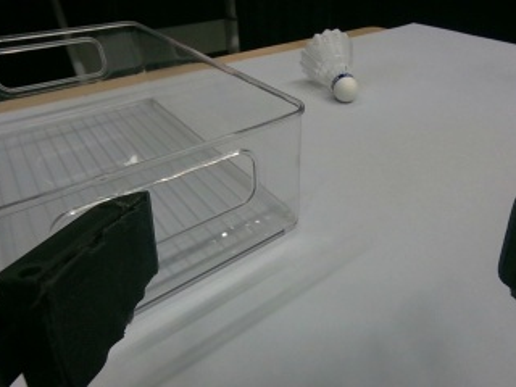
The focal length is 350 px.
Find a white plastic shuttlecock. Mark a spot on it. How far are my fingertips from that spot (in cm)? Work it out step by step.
Where the fingertips would meet: at (325, 217), depth ≈ 11.4 cm
White plastic shuttlecock: at (326, 52), depth ≈ 37.9 cm
Forward = object depth - fingertip depth = 37.9 - 11.4 = 26.5 cm
Right of the fingertips ≈ 2.4 cm
Down from the fingertips ≈ -16.1 cm
Total distance = √(forward² + right² + down²) = √(26.5² + 2.4² + (-16.1)²) = 31.1 cm
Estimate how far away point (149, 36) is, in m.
0.306
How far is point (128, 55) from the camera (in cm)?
34.8
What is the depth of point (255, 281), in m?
0.186
